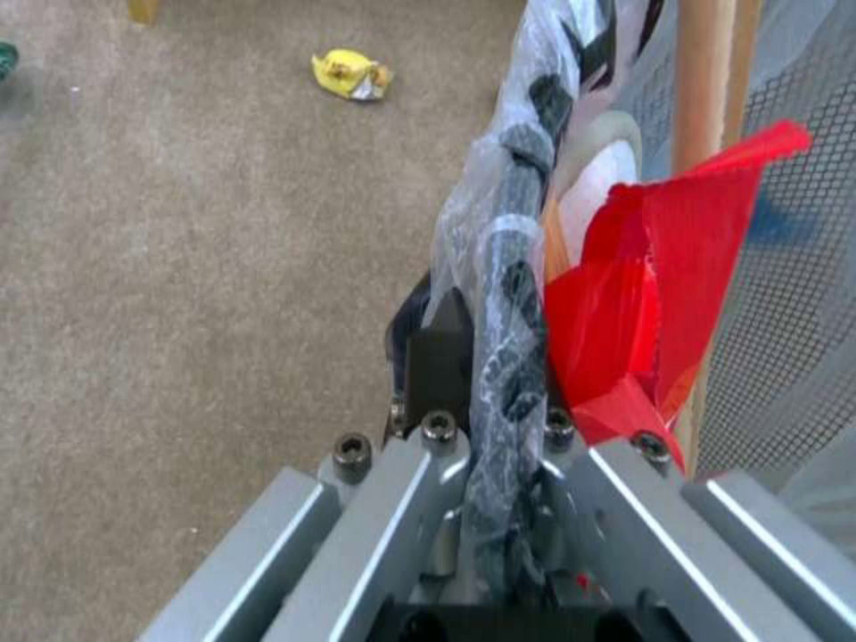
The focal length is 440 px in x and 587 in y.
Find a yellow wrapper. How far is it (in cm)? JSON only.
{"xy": [346, 72], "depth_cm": 59.0}
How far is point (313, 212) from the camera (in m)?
0.54
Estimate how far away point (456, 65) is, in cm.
67.8
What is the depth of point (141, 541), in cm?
38.5
